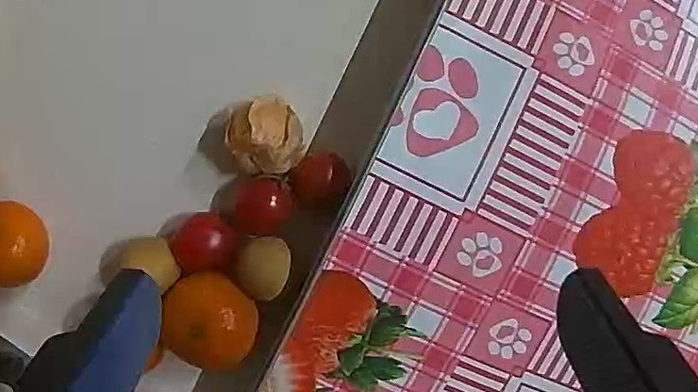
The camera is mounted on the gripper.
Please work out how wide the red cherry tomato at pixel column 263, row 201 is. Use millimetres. 24 millimetres
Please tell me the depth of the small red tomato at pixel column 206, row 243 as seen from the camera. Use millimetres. 216 millimetres
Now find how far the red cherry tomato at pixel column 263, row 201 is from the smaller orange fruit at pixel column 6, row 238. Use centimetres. 11.2 centimetres
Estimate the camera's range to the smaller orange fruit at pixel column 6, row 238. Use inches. 8.1 inches
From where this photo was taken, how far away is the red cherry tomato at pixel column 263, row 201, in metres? 0.215 metres
